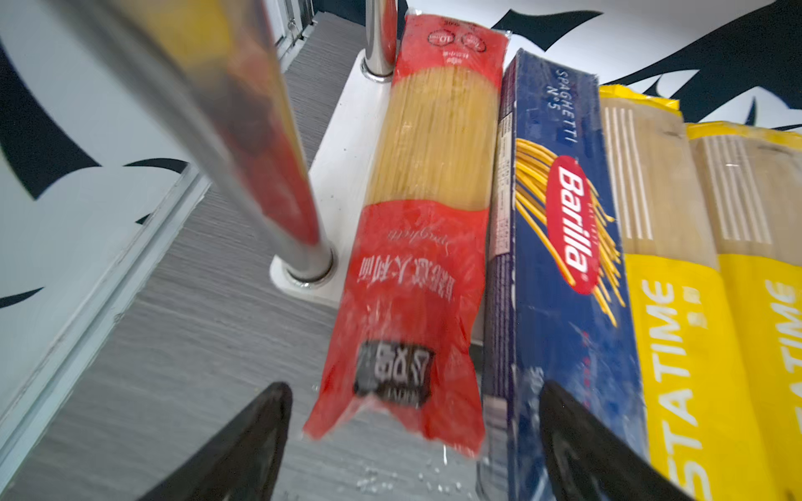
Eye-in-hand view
| gripper approach distance the yellow Pastatime pack at (706, 442) | 1.6cm. |
| sideways alignment to the yellow Pastatime pack at (706, 442) | Right 14.3cm. |
| distance, fingertips to the red spaghetti pack at (399, 366) | 1.5cm. |
